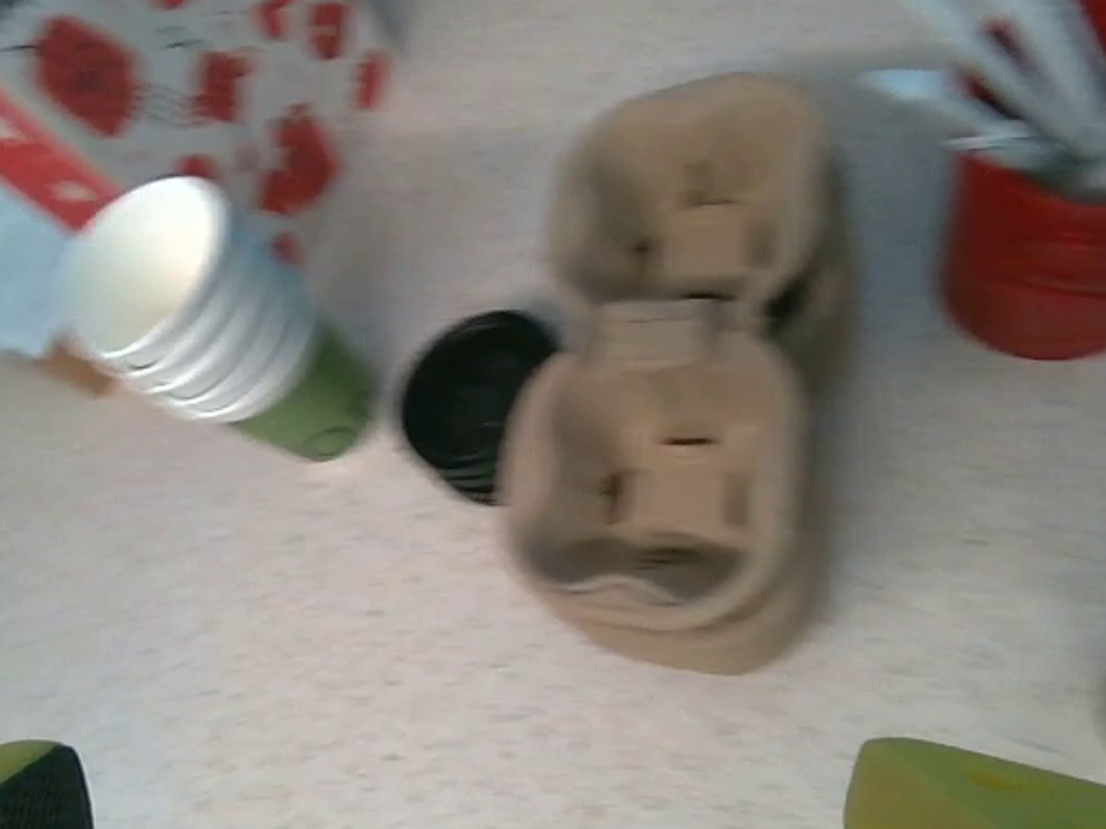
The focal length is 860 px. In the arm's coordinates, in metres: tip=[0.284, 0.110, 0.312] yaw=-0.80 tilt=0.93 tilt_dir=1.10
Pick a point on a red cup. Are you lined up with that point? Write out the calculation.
Red cup: pixel (1043, 269)
Spot straight below the gripper: (754, 812)
Offset right in the picture: about 0.131 m
Offset up in the picture: about 0.178 m
Picture right, in the arm's axes = (cos(yaw), sin(yaw)) = (cos(-0.80), sin(-0.80)) = (0.697, -0.717)
Picture up, in the arm's axes = (-sin(yaw), cos(yaw)) = (0.717, 0.697)
Move = offset right * picture right + offset up * picture up = 0.131 * (0.697, -0.717) + 0.178 * (0.717, 0.697) = (0.219, 0.030) m
Goal = tip + move = (0.284, 0.110) + (0.219, 0.030) = (0.503, 0.140) m
Distance to move = sqrt(0.219^2 + 0.030^2) = 0.221 m
Lined up (within 0.02 m)? 0.221 >= 0.02, so no
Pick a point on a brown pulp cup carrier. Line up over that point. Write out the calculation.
Brown pulp cup carrier: pixel (655, 450)
Spot straight below the gripper: (754, 812)
Offset right in the picture: about -0.012 m
Offset up in the picture: about 0.133 m
Picture right, in the arm's axes = (cos(yaw), sin(yaw)) = (cos(-0.80), sin(-0.80)) = (0.697, -0.717)
Picture up, in the arm's axes = (-sin(yaw), cos(yaw)) = (0.717, 0.697)
Move = offset right * picture right + offset up * picture up = -0.012 * (0.697, -0.717) + 0.133 * (0.717, 0.697) = (0.087, 0.101) m
Goal = tip + move = (0.284, 0.110) + (0.087, 0.101) = (0.371, 0.211) m
Distance to move = sqrt(0.087^2 + 0.101^2) = 0.133 m
Lined up before the move (within 0.02 m)? 0.133 >= 0.02, so no
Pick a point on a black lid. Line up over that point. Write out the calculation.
Black lid: pixel (467, 380)
Spot straight below the gripper: (754, 812)
Offset right in the picture: about -0.109 m
Offset up in the picture: about 0.206 m
Picture right, in the arm's axes = (cos(yaw), sin(yaw)) = (cos(-0.80), sin(-0.80)) = (0.697, -0.717)
Picture up, in the arm's axes = (-sin(yaw), cos(yaw)) = (0.717, 0.697)
Move = offset right * picture right + offset up * picture up = -0.109 * (0.697, -0.717) + 0.206 * (0.717, 0.697) = (0.072, 0.222) m
Goal = tip + move = (0.284, 0.110) + (0.072, 0.222) = (0.356, 0.332) m
Distance to move = sqrt(0.072^2 + 0.222^2) = 0.233 m
Lined up before the move (within 0.02 m)? 0.233 >= 0.02, so no
